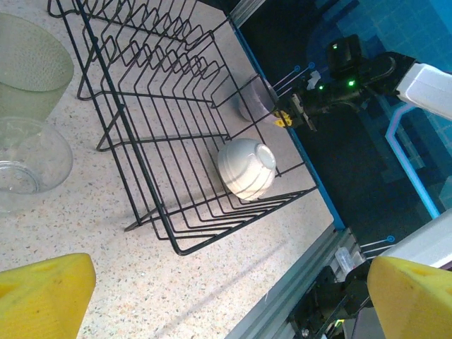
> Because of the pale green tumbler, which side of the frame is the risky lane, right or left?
left
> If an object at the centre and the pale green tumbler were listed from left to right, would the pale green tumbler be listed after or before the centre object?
before
